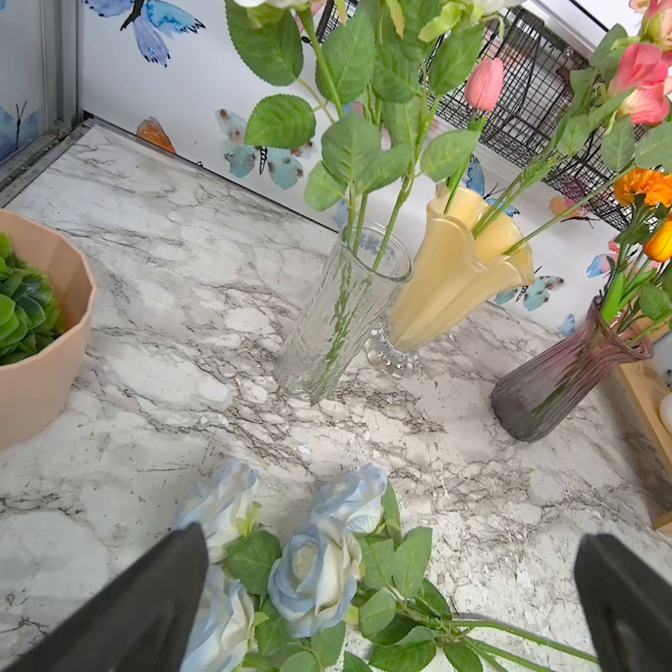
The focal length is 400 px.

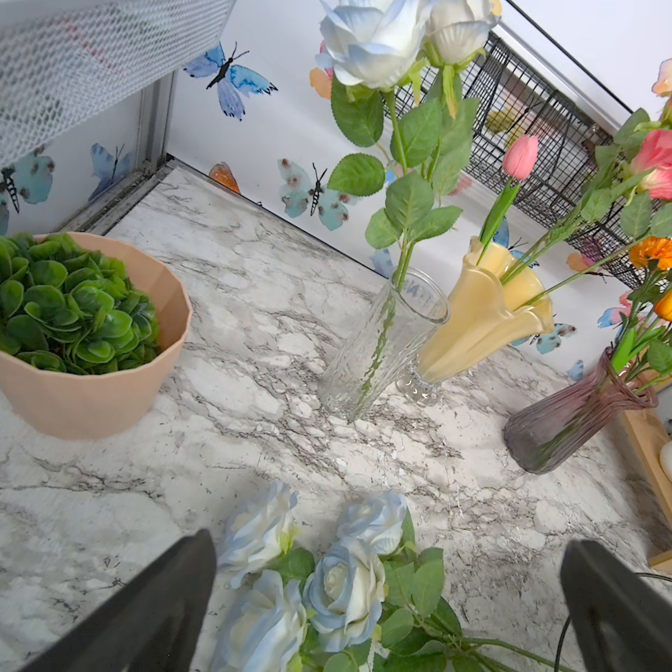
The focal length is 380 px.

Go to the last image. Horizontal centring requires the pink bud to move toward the left.
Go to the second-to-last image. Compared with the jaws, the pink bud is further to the right in the image.
